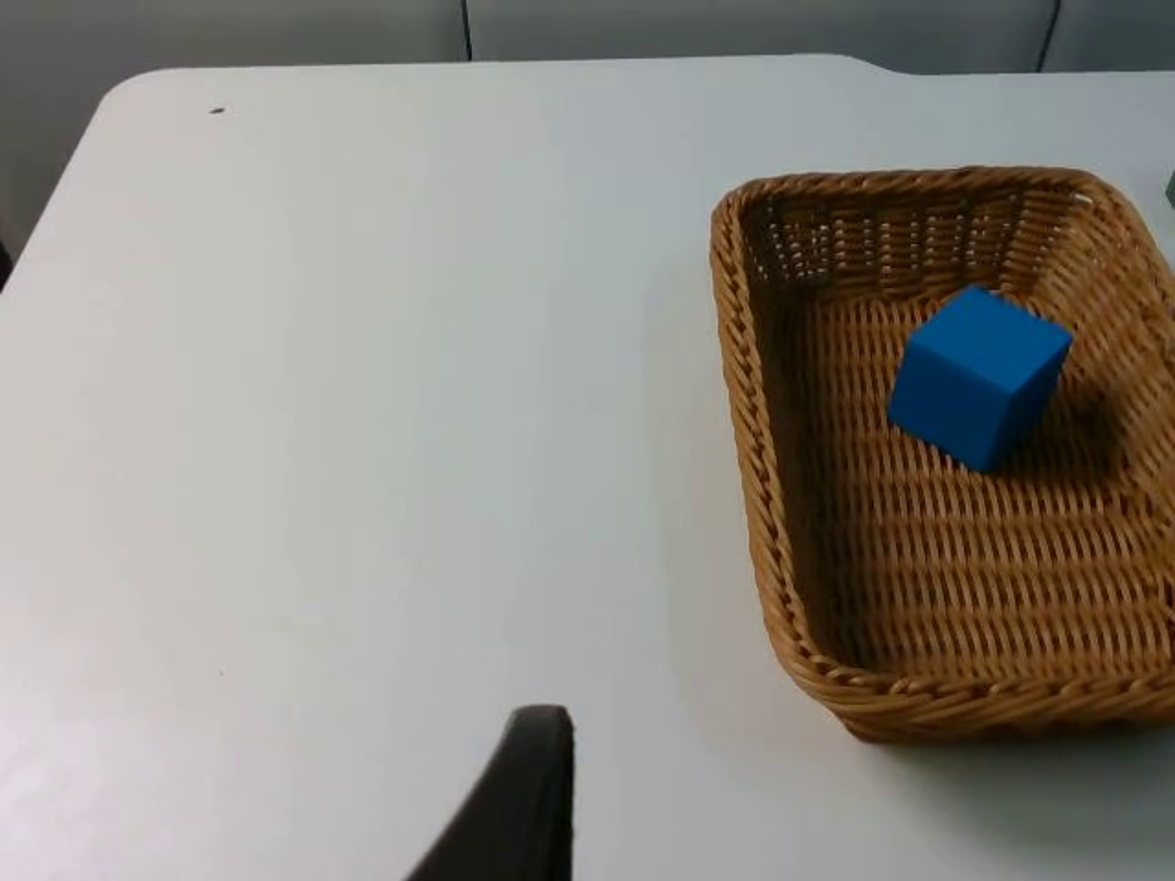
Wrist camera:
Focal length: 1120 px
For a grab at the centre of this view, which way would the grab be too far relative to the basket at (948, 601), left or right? left
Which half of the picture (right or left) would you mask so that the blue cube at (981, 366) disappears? right
